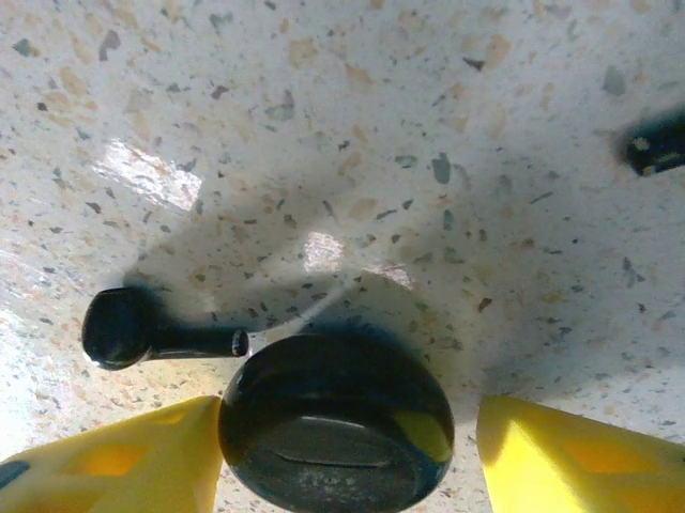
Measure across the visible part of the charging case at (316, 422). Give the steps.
Real size ≈ 4.5 cm
Edge pixels: (219, 422), (452, 422)
Apparent size = 452 - 219 = 233 px
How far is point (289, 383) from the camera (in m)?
0.074
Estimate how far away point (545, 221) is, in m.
0.071
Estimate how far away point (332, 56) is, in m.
0.061
